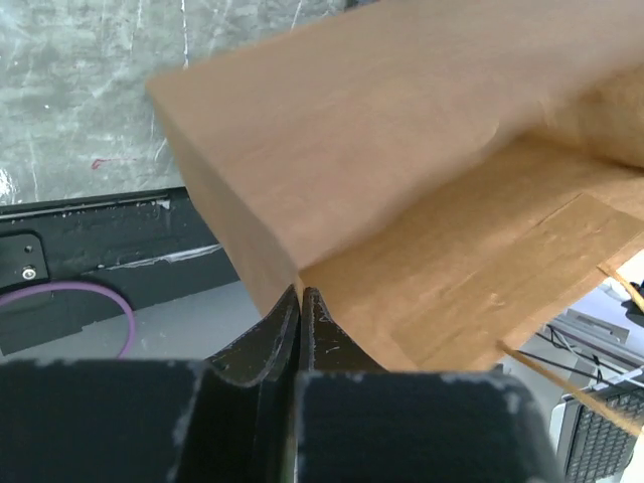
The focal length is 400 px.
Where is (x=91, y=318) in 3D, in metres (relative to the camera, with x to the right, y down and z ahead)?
(-0.238, 0.077, 0.405)

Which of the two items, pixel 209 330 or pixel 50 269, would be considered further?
pixel 209 330

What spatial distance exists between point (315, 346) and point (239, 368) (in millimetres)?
20

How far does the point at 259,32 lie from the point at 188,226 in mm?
226

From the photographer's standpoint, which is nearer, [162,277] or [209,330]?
[162,277]

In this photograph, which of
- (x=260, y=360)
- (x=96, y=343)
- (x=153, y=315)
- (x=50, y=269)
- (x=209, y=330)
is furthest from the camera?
(x=209, y=330)

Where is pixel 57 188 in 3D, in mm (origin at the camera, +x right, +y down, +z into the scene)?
(-240, -50, 355)

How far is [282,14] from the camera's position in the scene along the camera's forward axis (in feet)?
1.423

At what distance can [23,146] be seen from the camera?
330mm

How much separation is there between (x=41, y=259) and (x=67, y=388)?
1.318ft

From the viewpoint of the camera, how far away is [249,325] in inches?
21.33

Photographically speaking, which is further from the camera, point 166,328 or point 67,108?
point 166,328

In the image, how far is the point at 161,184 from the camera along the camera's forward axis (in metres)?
0.412

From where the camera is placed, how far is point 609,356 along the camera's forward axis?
0.708 m

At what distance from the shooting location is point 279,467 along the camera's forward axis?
7.3 centimetres

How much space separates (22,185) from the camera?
0.338 m

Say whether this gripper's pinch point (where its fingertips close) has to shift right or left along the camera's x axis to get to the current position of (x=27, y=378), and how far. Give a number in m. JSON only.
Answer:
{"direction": "left", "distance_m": 0.019}

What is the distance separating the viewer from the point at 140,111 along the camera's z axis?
0.377 meters

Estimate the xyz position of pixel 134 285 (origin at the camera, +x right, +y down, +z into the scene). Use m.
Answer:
(-0.200, 0.044, 0.422)

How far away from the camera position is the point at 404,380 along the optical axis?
1.29 inches

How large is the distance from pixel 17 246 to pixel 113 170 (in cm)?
10.5

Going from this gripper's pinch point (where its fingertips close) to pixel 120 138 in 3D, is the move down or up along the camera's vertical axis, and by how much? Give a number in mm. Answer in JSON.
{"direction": "up", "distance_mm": 119}

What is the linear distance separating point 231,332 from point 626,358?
68.7 cm

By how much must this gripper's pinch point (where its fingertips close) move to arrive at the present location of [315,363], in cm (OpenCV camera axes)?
(0.5, 0.5, -7.3)

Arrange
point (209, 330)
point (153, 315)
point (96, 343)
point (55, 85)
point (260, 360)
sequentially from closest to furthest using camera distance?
point (260, 360) → point (55, 85) → point (96, 343) → point (153, 315) → point (209, 330)

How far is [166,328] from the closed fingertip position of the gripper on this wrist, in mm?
370

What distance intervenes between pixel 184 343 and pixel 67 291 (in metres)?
0.152
